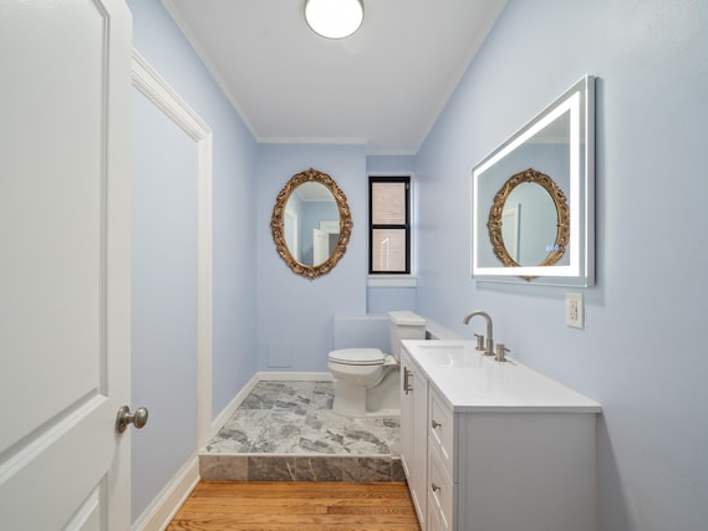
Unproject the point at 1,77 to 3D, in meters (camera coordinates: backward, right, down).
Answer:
(-0.46, -0.50, -0.27)

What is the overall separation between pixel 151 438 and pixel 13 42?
1.49 metres

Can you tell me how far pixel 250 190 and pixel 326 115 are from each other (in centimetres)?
94

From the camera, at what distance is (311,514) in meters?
1.65

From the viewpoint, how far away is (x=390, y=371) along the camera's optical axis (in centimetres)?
257

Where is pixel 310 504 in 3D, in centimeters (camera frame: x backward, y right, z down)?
(-172, -23, 124)

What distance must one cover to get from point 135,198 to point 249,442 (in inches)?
61.2

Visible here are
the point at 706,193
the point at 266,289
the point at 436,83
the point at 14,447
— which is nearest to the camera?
the point at 14,447

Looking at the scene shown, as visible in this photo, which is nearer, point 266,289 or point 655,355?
point 655,355

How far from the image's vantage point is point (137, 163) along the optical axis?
4.40 feet

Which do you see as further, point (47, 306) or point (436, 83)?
point (436, 83)

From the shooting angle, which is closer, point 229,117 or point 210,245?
point 210,245

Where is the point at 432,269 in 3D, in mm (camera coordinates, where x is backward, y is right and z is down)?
(-2841, 659, 31)

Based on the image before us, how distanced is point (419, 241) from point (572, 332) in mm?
2234

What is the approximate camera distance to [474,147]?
1946 millimetres

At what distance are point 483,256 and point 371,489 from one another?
4.64 ft

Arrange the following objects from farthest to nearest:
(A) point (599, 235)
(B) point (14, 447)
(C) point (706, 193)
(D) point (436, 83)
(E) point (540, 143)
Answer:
(D) point (436, 83) → (E) point (540, 143) → (A) point (599, 235) → (C) point (706, 193) → (B) point (14, 447)

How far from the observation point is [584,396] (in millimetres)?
1053

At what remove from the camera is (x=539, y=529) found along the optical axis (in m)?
0.97

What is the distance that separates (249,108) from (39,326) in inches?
98.4

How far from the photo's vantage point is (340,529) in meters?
1.57

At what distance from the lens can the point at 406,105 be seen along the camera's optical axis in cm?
258

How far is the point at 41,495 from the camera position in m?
0.52
